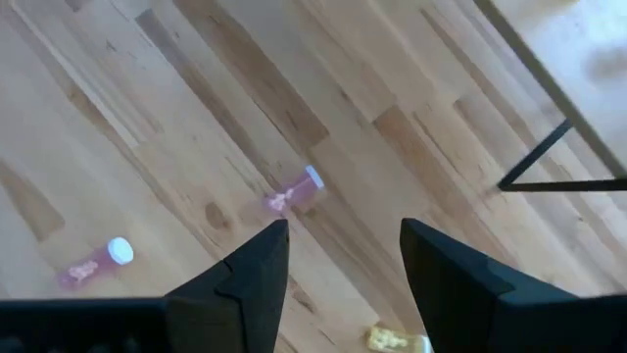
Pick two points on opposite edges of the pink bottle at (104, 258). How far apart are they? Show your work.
Physical size ~ 7.8 cm
Edges: (58, 282), (131, 245)
Apparent size = sqrt((131 - 58)**2 + (282 - 245)**2) = 82 px
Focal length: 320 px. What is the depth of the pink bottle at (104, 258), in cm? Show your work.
Distance = focal length * physical size / apparent size = 320 * 7.8 / 82 = 30.4 cm
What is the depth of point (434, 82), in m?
0.373
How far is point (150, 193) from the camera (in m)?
0.325
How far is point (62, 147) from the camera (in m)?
0.319
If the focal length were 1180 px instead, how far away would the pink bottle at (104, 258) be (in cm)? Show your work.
Distance = focal length * physical size / apparent size = 1180 * 7.8 / 82 = 112.2 cm
